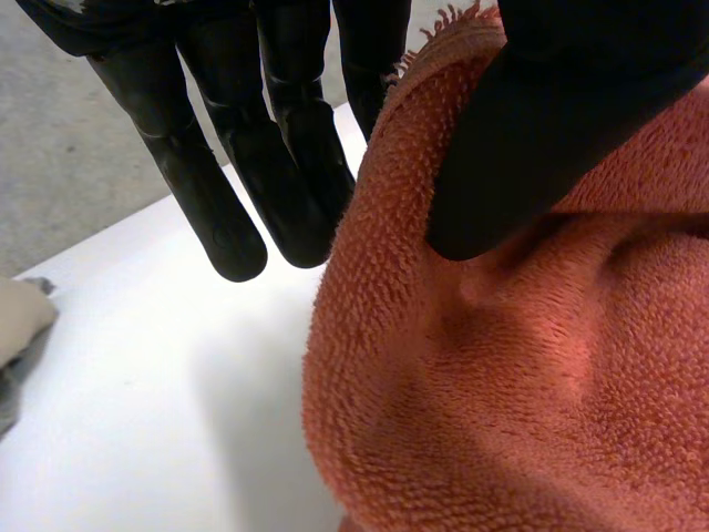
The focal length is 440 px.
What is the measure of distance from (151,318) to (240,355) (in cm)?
10.4

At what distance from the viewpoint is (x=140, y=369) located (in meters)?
0.250

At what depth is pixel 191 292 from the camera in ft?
1.008

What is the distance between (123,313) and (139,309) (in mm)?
14

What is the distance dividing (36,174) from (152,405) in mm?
429

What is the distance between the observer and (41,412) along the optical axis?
0.807 ft

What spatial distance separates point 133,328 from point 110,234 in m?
0.283

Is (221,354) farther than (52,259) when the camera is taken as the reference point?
No

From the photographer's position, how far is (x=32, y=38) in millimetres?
466

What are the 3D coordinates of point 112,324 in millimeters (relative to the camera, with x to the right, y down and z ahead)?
(-173, 39, 308)

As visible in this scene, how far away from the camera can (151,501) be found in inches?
6.91

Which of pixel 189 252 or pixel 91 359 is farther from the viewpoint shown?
pixel 189 252

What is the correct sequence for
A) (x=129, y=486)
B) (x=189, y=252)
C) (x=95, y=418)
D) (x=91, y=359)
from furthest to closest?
(x=189, y=252)
(x=91, y=359)
(x=95, y=418)
(x=129, y=486)

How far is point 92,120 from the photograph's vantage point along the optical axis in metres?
0.516

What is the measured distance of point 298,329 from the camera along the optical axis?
230 mm

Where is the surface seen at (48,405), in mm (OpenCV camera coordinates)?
(-179, 79, 250)

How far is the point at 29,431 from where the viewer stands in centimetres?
23.5

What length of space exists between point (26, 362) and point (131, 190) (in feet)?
1.044

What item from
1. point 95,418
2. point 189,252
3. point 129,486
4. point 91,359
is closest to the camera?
point 129,486

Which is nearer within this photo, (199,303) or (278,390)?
(278,390)

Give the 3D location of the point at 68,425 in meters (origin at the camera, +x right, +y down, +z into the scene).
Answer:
(-0.153, 0.083, 0.229)

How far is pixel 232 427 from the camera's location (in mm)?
193

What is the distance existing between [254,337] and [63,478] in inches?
4.20
